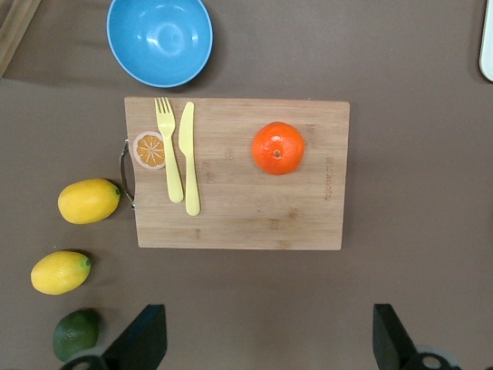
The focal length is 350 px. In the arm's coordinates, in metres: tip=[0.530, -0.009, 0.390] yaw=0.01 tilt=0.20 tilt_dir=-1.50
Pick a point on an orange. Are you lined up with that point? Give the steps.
Orange: pixel (277, 149)
Spot straight below the gripper: (281, 156)
Offset right in the image ≈ -0.006 m
Offset up in the image ≈ 0.010 m
Image right, in the arm's axes = (cos(yaw), sin(yaw)) = (cos(0.01), sin(0.01)) = (1.000, 0.010)
Image up, in the arm's axes = (-sin(yaw), cos(yaw)) = (-0.010, 1.000)
Move = offset right · image right + offset up · image up = -0.006 · (1.000, 0.010) + 0.010 · (-0.010, 1.000) = (-0.006, 0.010) m
New position = tip + move = (0.530, -0.009) + (-0.006, 0.010) = (0.524, 0.001) m
Distance to move = √((-0.006)² + 0.010²) = 0.012 m
Lined up (within 0.02 m)? 0.012 < 0.02, so yes
